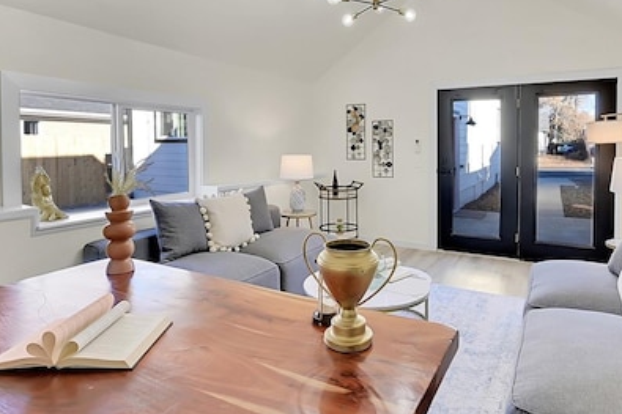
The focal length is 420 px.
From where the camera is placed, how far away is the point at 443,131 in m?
4.82

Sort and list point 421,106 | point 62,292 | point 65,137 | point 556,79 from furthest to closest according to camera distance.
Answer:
1. point 421,106
2. point 556,79
3. point 65,137
4. point 62,292

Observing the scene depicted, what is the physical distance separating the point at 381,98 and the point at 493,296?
277 cm

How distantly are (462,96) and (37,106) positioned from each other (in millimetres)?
4039

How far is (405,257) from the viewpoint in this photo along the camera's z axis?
4836mm

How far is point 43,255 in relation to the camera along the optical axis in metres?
3.05

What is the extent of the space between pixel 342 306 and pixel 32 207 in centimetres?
276

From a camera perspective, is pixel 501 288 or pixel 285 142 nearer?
pixel 501 288

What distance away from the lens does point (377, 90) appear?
5190mm

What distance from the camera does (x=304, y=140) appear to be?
18.6 feet

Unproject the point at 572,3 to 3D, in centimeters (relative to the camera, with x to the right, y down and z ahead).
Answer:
(260, -201, 373)

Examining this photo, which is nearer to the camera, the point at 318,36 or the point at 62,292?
the point at 62,292

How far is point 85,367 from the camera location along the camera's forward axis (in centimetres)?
103

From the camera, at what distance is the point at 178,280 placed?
1630 mm

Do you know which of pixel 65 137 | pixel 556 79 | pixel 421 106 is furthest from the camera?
pixel 421 106

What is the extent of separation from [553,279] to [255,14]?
3.28 meters

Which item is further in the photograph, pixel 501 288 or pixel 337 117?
pixel 337 117

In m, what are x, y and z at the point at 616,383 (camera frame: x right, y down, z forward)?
(1.03, 0.59, 1.39)

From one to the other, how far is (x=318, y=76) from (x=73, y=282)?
4.53 m

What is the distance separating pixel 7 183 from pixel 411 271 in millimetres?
2699

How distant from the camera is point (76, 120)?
3.42 meters

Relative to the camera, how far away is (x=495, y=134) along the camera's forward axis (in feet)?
14.9

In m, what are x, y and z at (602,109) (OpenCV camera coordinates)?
(2.97, -0.99, 3.92)
